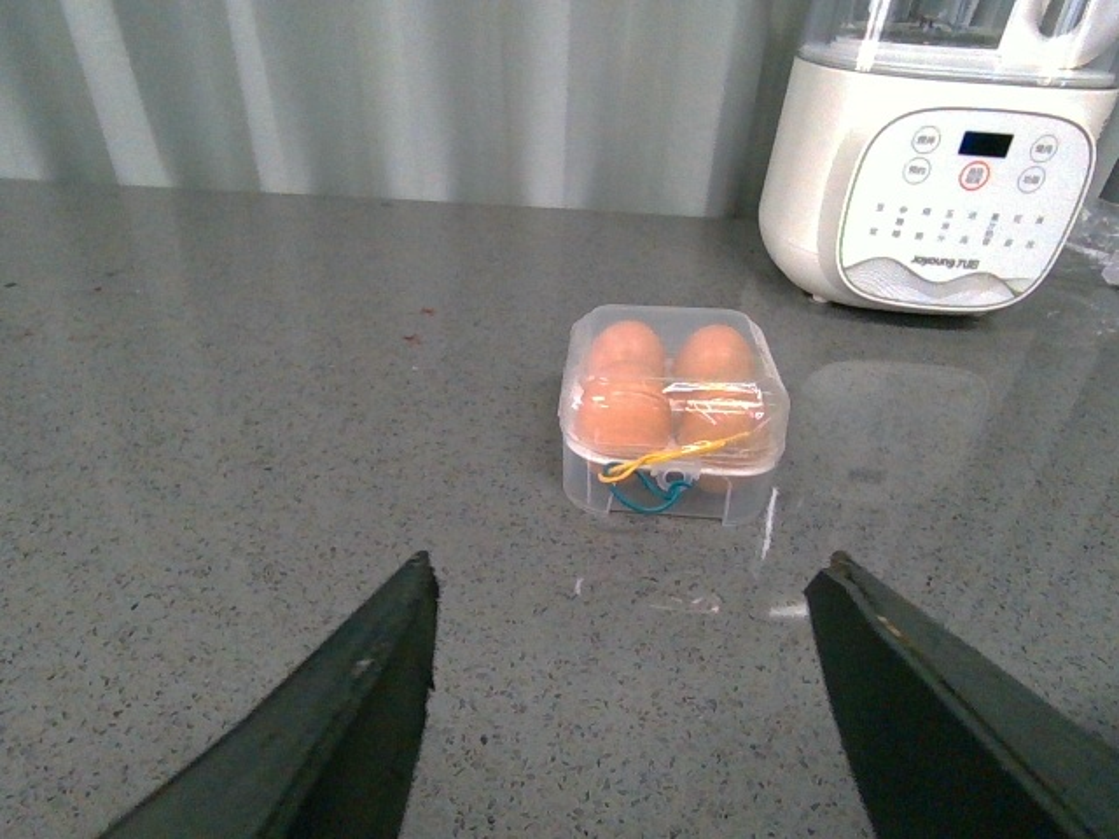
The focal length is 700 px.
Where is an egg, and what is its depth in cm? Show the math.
Location: (623, 411)
Endpoints: (622, 362), (622, 457)
Size in the image = 457 - 362 = 95 px
True size ≈ 4.2 cm
Distance = focal length * true size / size in the image = 700 * 4.2 / 95 = 30.9 cm
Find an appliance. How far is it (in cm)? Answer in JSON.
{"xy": [934, 158], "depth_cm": 44.1}
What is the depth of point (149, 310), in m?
0.475
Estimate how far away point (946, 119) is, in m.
0.428
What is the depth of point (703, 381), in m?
0.296
